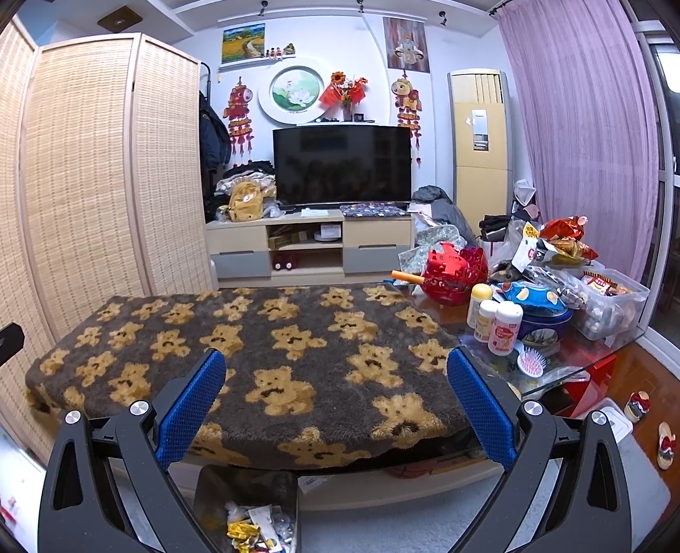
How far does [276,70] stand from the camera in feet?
5.91

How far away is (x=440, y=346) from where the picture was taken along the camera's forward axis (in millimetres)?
528

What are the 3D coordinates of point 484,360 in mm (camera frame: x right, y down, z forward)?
(289, 168, 479)

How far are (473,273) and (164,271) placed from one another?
1.16 m

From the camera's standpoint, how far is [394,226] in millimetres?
1796

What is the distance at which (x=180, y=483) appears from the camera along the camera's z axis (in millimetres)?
450

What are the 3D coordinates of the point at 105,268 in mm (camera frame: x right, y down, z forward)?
(-875, -27, 745)

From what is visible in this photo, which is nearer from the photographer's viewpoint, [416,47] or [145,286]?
[145,286]

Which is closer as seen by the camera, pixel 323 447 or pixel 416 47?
pixel 323 447

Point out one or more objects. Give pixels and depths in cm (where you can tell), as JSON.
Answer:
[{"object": "rug", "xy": [368, 521]}, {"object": "pink brush", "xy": [532, 363], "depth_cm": 42.8}, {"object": "red basket", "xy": [457, 274], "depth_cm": 67.5}, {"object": "clear box", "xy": [611, 303]}]

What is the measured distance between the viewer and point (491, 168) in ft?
5.58

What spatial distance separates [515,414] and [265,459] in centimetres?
41.9

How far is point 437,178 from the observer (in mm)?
2174

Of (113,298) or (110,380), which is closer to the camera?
(110,380)

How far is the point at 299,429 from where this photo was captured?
350 mm

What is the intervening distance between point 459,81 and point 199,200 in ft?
6.62

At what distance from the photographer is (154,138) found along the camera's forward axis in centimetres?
84.3

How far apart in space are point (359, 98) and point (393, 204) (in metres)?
0.93
